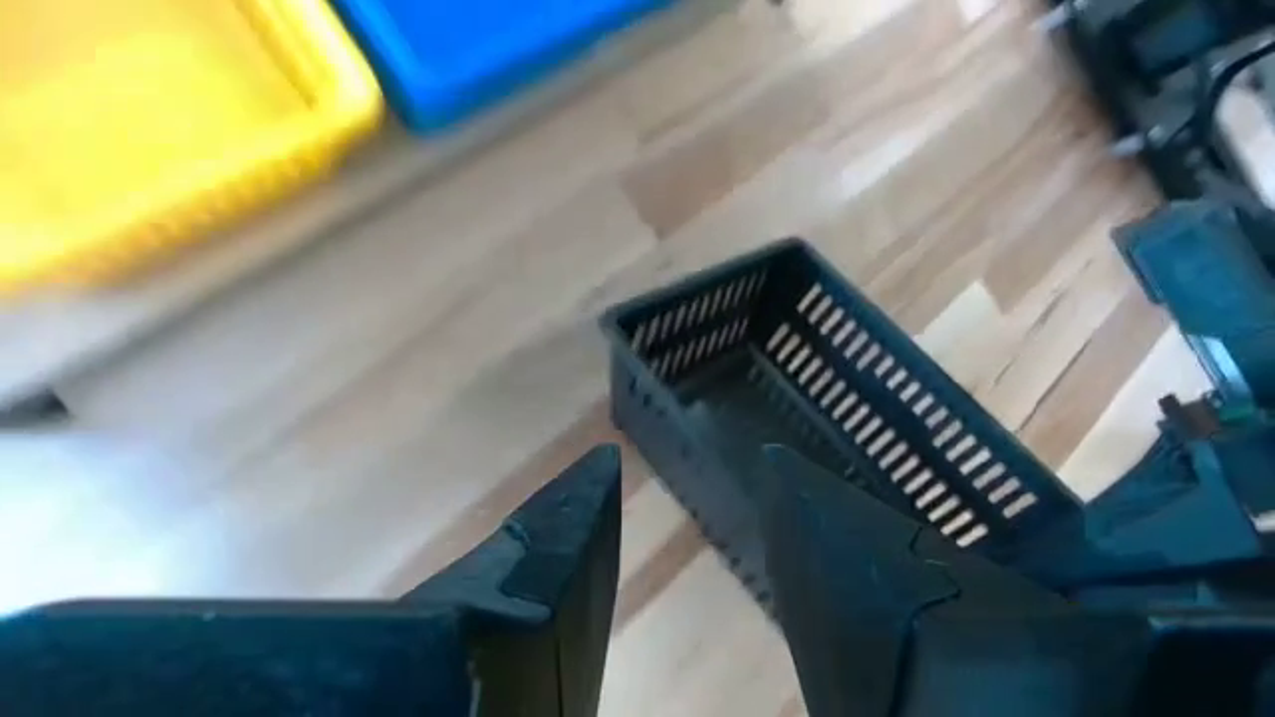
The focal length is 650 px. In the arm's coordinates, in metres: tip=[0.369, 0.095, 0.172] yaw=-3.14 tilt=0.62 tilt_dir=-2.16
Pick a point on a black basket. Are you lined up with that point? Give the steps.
Black basket: pixel (837, 407)
Where the gripper would land, going straight down: (506, 471)
Offset right in the image ≈ 0.148 m
Offset up in the image ≈ 0.030 m
Image right, in the arm's axes = (cos(yaw), sin(yaw)) = (cos(-3.14), sin(-3.14)) = (-1.000, -0.002)
Image up, in the arm's axes = (-sin(yaw), cos(yaw)) = (0.002, -1.000)
Move = offset right * image right + offset up * image up = 0.148 * (-1.000, -0.002) + 0.030 * (0.002, -1.000) = (-0.148, -0.030) m
Goal = tip + move = (0.369, 0.095) + (-0.148, -0.030) = (0.221, 0.065) m
Distance to move = sqrt((-0.148)^2 + (-0.030)^2) = 0.151 m
Lined up (within 0.02 m)? 0.151 >= 0.02, so no
